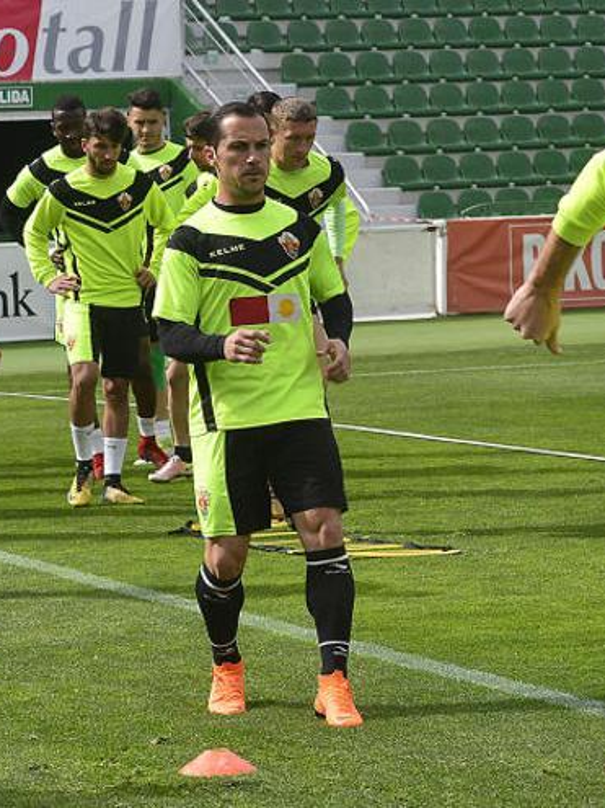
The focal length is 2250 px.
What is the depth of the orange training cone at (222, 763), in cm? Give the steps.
Endpoints: (178, 771), (256, 768)
Actual size ≈ 22.6 cm
Size in the image = sqrt((256 - 178)^2 + (771 - 768)^2) = 78 px
Distance from the camera = focal length * actual size / size in the image = 2250 * 22.6 / 78 = 651.9 cm
